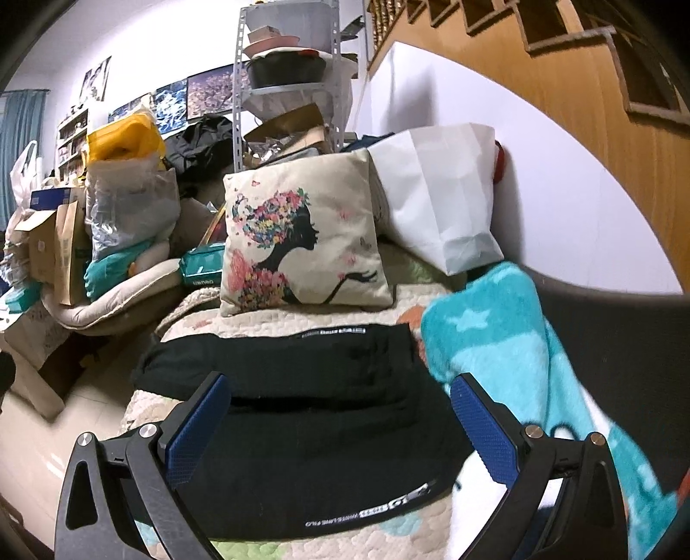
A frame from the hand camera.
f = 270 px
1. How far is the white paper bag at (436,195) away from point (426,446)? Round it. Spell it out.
eighteen inches
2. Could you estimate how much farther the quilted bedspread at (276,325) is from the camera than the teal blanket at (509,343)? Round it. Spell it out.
ten inches
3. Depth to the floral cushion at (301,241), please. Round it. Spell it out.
twenty inches
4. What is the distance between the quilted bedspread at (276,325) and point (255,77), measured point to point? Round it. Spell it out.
thirty-seven inches
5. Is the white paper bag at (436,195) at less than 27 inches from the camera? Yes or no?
yes
